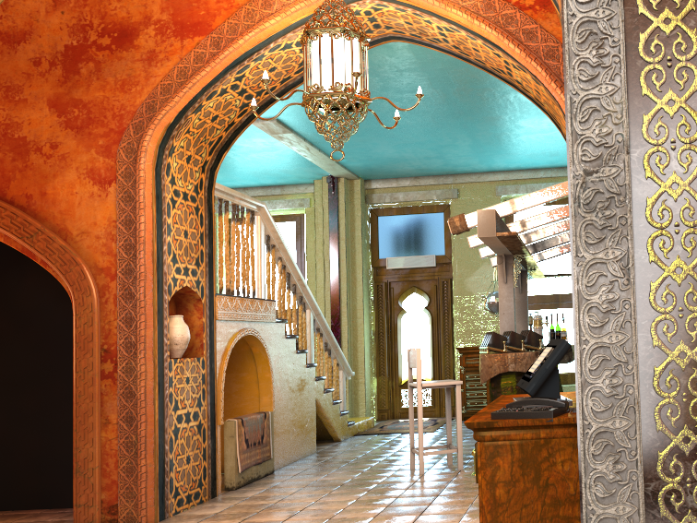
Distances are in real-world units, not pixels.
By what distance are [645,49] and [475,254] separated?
36.8 ft

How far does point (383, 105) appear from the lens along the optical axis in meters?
10.3

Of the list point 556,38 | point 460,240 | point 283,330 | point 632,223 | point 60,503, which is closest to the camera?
point 632,223

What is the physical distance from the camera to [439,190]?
1447cm

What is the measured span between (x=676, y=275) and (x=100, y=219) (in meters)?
5.57

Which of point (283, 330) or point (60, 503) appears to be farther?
point (283, 330)

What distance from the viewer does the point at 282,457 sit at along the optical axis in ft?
31.7

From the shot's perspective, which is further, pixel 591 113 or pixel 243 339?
pixel 243 339

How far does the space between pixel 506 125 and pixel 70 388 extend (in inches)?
253

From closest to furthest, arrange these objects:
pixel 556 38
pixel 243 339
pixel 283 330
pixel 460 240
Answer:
pixel 556 38 < pixel 243 339 < pixel 283 330 < pixel 460 240

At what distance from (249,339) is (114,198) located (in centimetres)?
246

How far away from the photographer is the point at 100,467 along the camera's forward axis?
7.18m

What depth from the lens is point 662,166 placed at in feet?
9.89

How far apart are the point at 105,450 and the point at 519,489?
4.87 m

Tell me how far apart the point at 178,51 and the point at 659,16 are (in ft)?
16.7

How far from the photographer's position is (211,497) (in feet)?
26.1

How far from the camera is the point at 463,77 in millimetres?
9172

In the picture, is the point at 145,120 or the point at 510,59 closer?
the point at 510,59

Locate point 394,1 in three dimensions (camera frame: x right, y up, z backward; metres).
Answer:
(0.37, 2.23, -6.95)

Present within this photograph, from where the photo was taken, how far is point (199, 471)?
776cm

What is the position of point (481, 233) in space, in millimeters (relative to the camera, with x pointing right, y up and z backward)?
(1225, 262, -7272)

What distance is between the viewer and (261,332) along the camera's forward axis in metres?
9.31

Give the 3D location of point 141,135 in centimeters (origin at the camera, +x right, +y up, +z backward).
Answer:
(-170, 106, -733)
